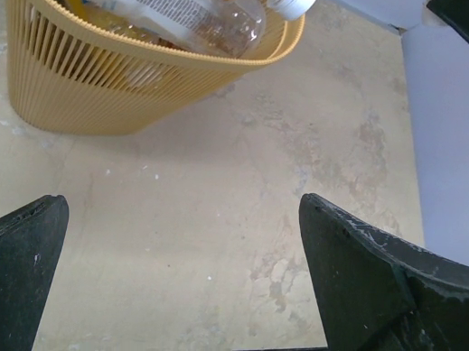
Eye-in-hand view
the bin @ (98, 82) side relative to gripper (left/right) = Left.
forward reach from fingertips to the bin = 0.175 metres.
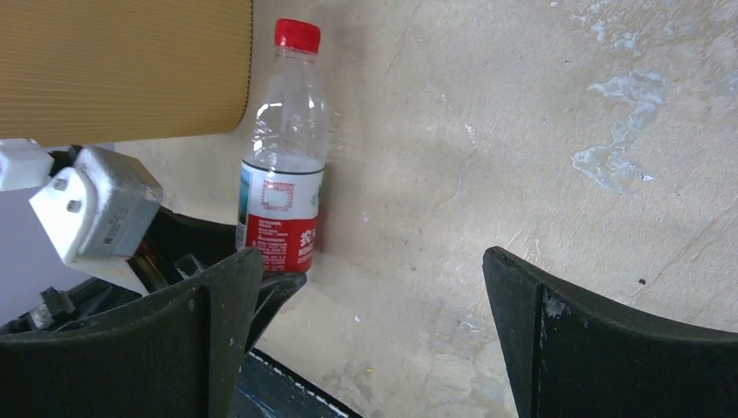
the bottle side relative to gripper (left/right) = Left.
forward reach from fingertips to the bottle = 0.117 metres.
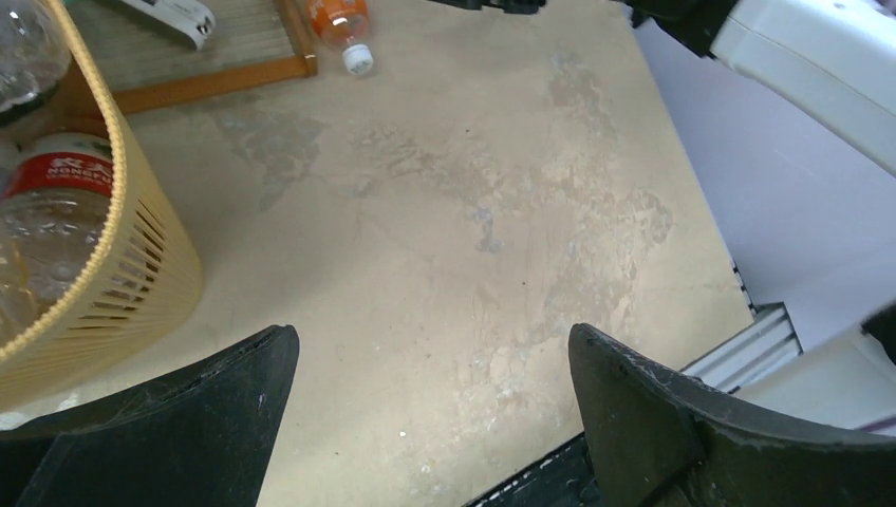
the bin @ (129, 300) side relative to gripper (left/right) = Left.
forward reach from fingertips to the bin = 0.046 metres.
